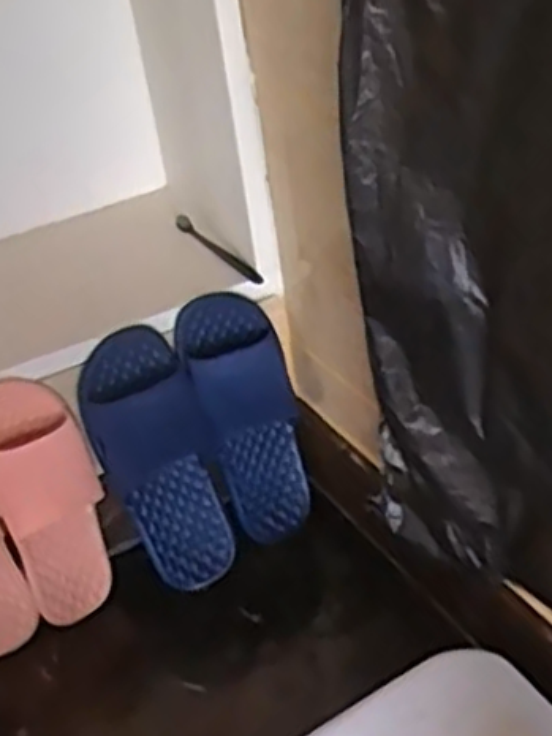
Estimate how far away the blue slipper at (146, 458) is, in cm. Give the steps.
Opposite edges: (112, 332), (199, 590)
Actual size across the view ≈ 27.7 cm
Apparent size = sqrt((199 - 112)^2 + (590 - 332)^2) = 272 px
Focal length ≈ 950 px
Distance = focal length * actual size / apparent size = 950 * 27.7 / 272 = 96.7 cm
